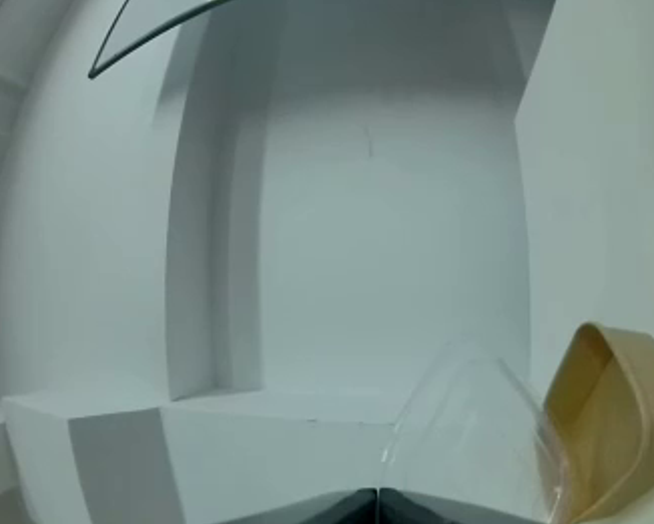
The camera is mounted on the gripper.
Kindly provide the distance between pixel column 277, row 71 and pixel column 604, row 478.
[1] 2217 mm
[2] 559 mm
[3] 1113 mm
3
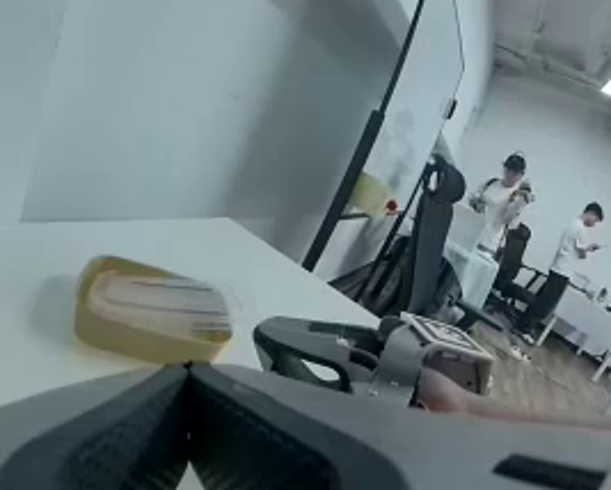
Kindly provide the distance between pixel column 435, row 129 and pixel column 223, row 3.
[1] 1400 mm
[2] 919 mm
1
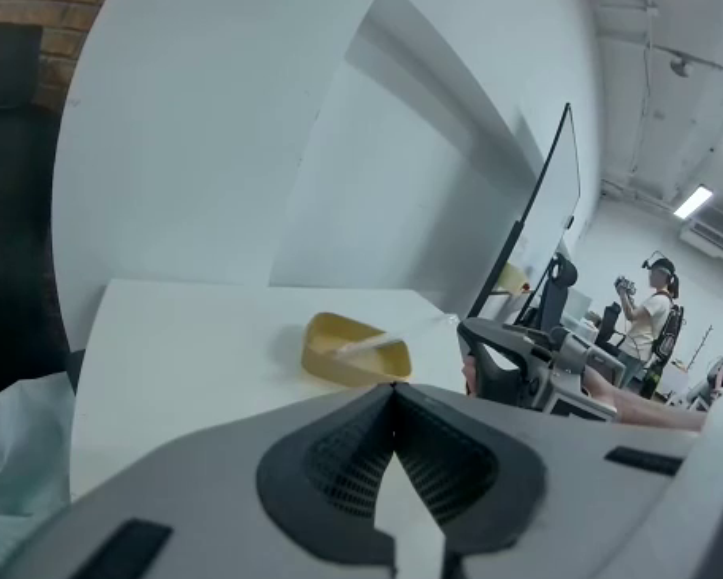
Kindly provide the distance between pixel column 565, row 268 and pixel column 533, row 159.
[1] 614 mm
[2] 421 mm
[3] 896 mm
1
